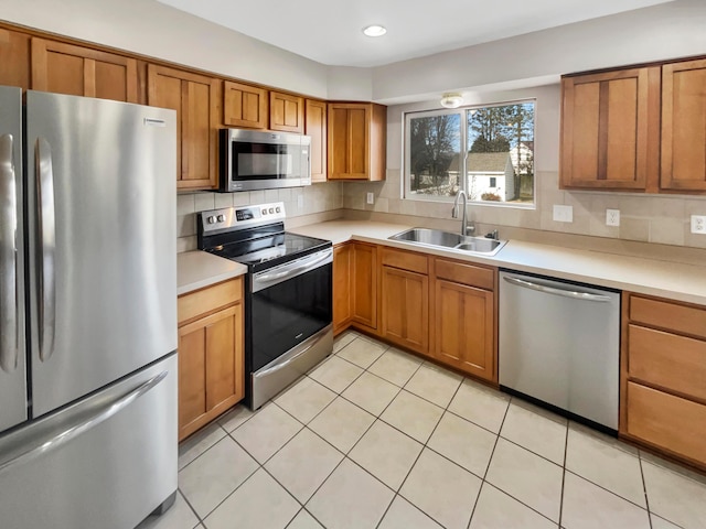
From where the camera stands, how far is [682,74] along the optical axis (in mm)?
1894

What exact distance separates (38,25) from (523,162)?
2.92 meters

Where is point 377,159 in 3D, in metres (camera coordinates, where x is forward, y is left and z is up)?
(3.41, -0.23, 0.97)

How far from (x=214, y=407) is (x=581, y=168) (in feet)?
8.36

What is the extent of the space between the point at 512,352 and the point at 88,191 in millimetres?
2299

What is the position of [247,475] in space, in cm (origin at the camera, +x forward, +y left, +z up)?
(177, 50, -101)

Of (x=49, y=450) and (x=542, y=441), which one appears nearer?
(x=49, y=450)

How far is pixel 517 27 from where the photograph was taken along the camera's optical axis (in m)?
2.24

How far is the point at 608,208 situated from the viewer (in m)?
2.44

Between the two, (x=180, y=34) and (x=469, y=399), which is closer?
(x=180, y=34)

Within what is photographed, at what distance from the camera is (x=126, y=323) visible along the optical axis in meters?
1.31

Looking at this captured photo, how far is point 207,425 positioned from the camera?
6.86 feet

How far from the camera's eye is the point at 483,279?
7.82 ft

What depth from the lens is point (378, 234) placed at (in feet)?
10.1

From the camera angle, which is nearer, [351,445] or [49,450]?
[49,450]

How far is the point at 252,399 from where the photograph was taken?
2.21 metres

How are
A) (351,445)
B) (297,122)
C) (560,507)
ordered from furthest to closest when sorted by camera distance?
(297,122) > (351,445) > (560,507)

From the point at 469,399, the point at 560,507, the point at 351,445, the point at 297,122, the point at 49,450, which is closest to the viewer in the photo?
the point at 49,450

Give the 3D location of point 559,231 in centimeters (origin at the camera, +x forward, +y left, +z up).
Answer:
(265, -148, 23)

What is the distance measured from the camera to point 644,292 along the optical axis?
1803 millimetres

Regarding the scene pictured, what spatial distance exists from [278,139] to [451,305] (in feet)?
5.48

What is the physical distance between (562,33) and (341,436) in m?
2.66

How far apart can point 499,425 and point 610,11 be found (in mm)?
2369
